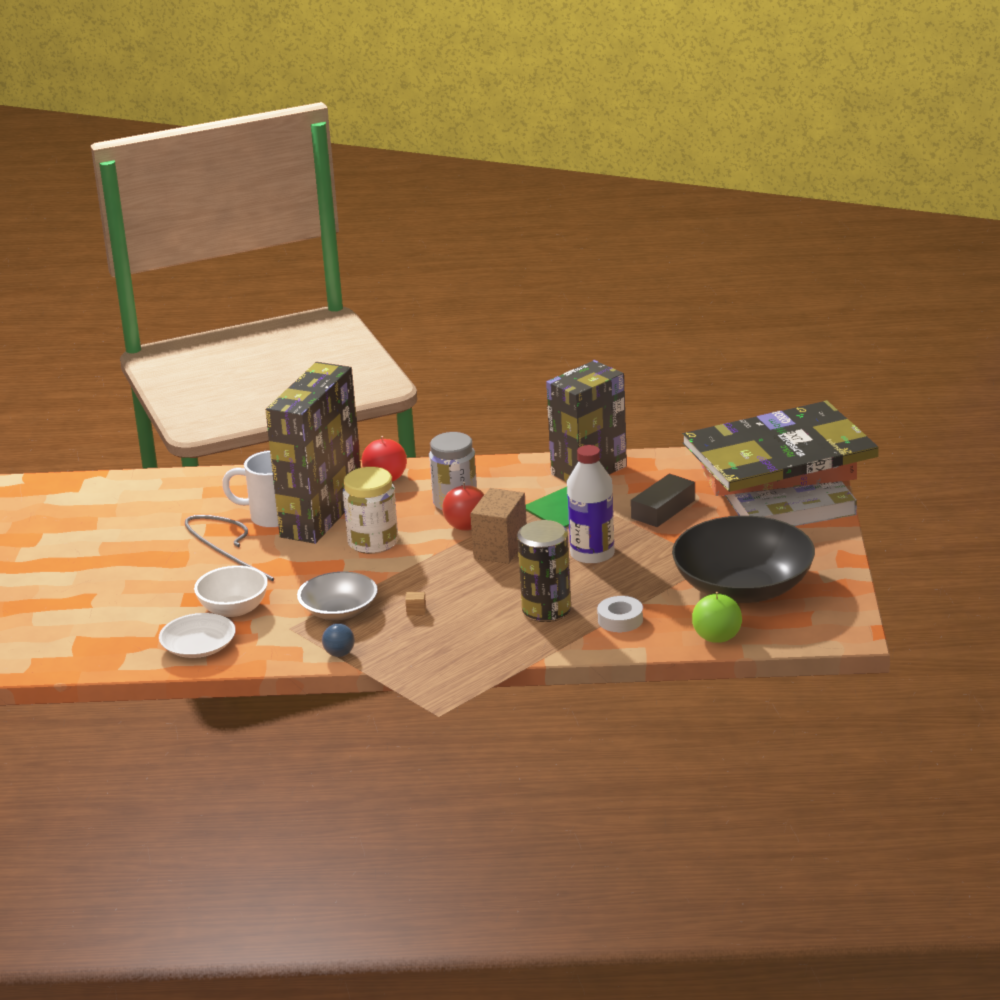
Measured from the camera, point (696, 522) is 342 cm away.
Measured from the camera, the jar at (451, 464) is 344 cm away.
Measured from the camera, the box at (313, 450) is 337 cm away.
